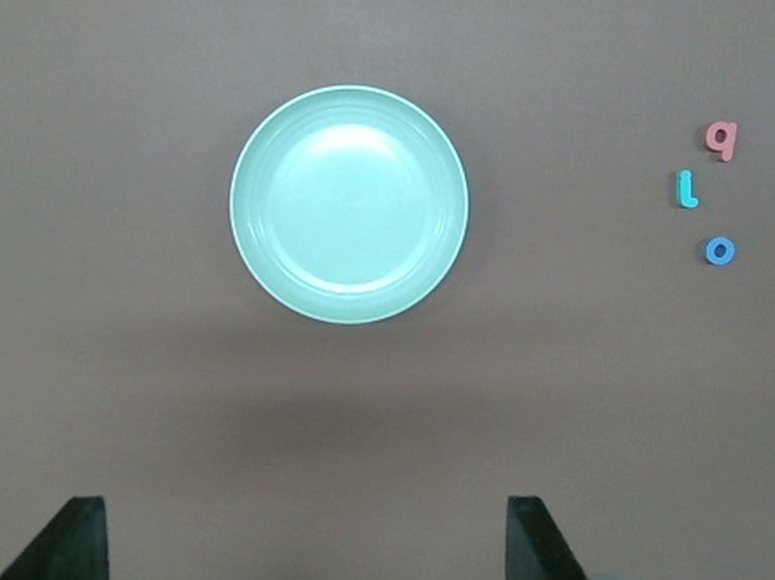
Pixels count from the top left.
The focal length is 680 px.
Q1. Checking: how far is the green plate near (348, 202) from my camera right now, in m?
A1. About 0.58 metres from the camera.

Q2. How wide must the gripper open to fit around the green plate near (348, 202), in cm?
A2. 20 centimetres wide.

